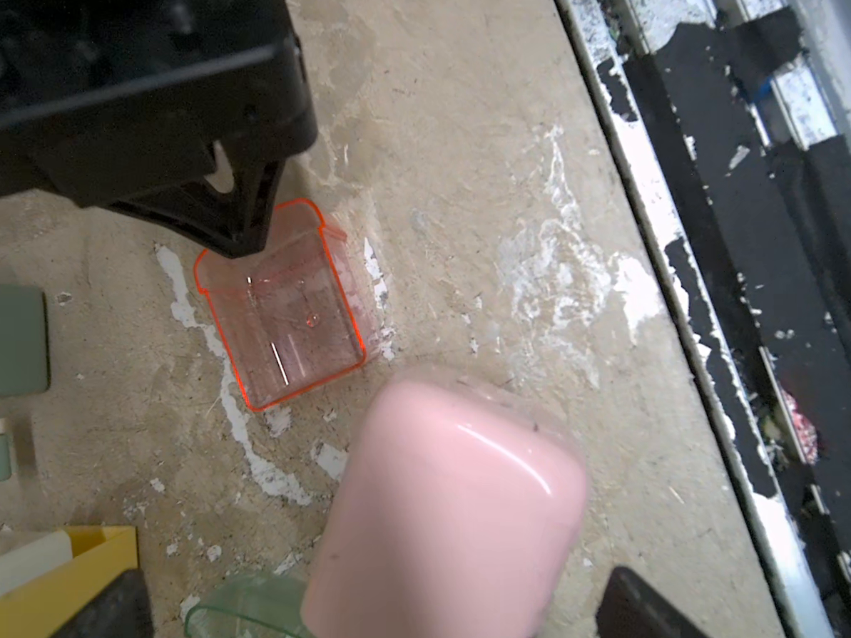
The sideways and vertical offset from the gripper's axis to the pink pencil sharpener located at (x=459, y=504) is 17 mm right and 8 mm up.
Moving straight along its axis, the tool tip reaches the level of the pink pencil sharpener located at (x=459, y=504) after 15 mm.
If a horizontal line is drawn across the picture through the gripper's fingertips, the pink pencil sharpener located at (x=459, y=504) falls above it.
